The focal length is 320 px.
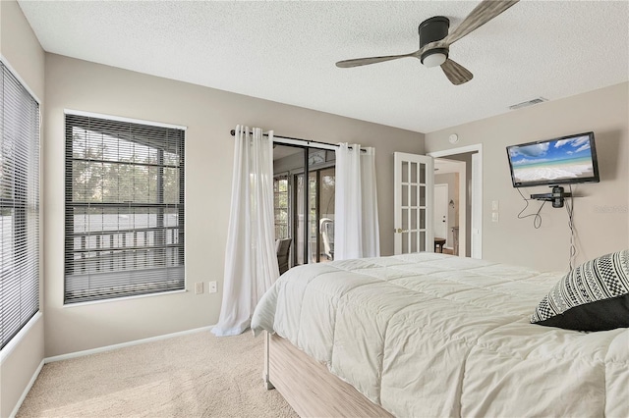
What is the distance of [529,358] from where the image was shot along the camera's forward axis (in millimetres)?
892

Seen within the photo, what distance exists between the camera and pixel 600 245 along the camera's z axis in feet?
10.5

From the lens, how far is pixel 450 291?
1.49m

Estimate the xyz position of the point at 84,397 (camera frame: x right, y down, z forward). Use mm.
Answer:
(-1491, 1224, 2059)

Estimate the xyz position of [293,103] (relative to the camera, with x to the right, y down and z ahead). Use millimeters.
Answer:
(-248, -1240, 3734)

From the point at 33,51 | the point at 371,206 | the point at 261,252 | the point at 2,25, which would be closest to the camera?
the point at 2,25

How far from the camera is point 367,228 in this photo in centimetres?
433

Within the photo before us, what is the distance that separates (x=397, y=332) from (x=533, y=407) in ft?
1.56

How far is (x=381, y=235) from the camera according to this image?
455 cm

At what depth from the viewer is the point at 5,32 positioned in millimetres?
1765

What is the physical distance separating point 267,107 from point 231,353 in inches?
101

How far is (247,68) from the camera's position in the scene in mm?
2787

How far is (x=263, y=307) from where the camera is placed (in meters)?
2.07

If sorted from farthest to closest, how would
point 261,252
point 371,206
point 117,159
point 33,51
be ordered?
point 371,206 → point 261,252 → point 117,159 → point 33,51

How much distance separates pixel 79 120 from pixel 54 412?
2177 mm

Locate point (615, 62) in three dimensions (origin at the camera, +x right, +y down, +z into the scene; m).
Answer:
(2.50, -1.22, 2.64)

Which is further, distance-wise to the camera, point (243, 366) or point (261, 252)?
point (261, 252)

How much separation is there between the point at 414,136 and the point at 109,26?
4.05 meters

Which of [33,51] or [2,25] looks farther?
[33,51]

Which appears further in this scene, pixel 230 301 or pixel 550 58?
pixel 230 301

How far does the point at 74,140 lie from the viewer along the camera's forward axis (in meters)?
2.67

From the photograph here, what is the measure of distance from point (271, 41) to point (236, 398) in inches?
97.6

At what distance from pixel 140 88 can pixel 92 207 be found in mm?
1155
